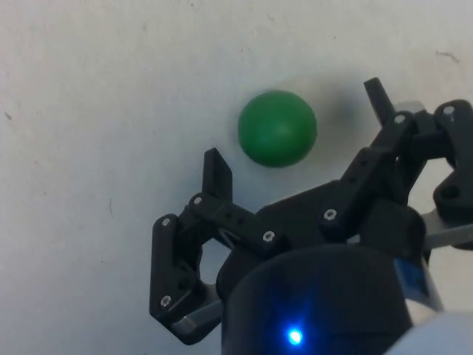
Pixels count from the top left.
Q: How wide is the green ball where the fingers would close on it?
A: roughly 1.7 in
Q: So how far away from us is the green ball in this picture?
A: Roughly 9.2 in from the viewpoint.
